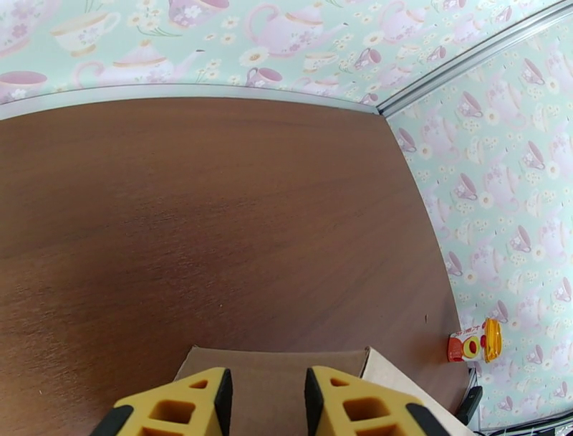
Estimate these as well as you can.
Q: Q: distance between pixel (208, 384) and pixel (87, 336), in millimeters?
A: It's about 153 mm.
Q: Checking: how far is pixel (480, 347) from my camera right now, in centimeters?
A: Close to 43.2 cm.
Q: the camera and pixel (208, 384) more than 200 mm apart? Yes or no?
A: no
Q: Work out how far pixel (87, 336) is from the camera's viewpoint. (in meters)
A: 0.173 m, roughly.
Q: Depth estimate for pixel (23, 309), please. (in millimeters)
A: Its depth is about 148 mm.
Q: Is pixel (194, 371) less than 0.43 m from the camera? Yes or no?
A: yes
